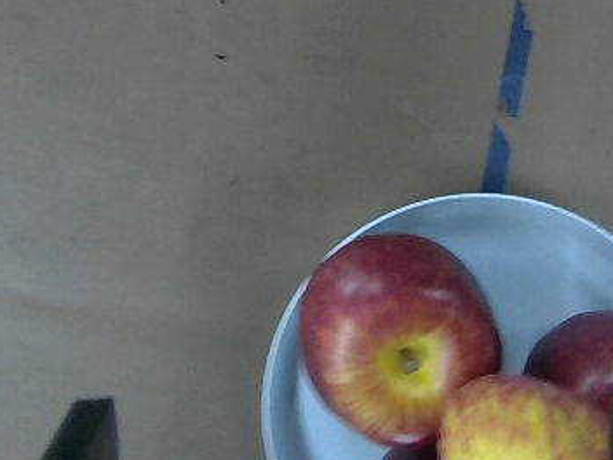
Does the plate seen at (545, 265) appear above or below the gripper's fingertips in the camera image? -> Above
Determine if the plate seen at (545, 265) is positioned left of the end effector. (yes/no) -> No
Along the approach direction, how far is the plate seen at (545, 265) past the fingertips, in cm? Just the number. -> 18.6
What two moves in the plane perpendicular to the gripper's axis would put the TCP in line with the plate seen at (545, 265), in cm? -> 9.3 to the right, 2.1 down
